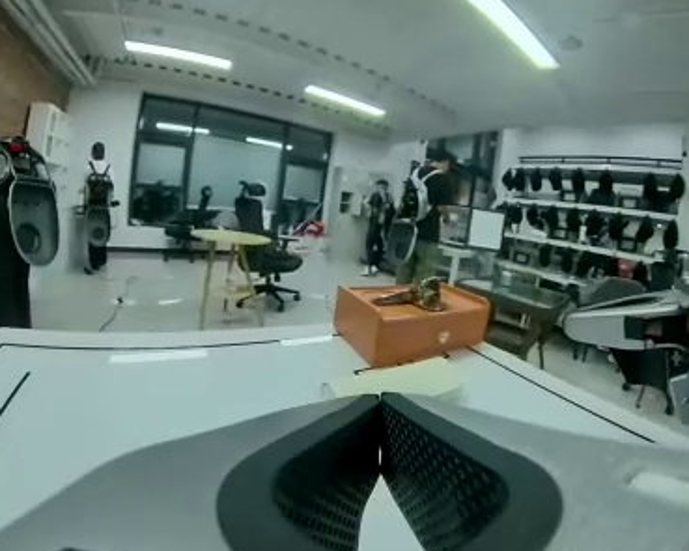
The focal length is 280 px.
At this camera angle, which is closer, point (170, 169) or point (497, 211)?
point (497, 211)

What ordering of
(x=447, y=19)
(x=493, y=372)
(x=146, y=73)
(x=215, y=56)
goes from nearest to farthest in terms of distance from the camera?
(x=493, y=372), (x=447, y=19), (x=215, y=56), (x=146, y=73)

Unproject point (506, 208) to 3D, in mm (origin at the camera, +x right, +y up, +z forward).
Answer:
(1891, 774, 2895)

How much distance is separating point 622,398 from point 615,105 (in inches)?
129.16

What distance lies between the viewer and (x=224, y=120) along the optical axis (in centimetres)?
417.1

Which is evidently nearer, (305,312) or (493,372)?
(493,372)

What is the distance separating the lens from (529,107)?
2955mm

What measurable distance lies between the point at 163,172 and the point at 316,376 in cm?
491.4

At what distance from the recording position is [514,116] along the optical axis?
3316 mm

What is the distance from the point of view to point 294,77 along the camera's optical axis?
3.475 meters

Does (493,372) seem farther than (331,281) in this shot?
No

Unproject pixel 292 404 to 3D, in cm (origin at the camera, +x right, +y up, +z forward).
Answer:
(-6.0, -14.3, 30.4)

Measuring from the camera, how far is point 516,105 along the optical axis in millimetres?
3014

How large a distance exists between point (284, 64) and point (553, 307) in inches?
155.46

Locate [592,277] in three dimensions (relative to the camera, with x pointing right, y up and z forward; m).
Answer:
(2.475, -0.067, 2.204)

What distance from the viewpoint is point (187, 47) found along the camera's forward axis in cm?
269.8

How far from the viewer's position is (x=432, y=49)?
2329 mm

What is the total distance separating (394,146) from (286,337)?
219.49 inches

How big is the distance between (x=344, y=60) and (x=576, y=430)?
3.879 metres

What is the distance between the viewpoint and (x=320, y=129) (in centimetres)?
487.7

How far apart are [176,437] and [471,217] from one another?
2.906 metres

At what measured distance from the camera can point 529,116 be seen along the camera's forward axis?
125.29 inches

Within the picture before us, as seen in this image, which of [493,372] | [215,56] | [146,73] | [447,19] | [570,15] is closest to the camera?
[493,372]
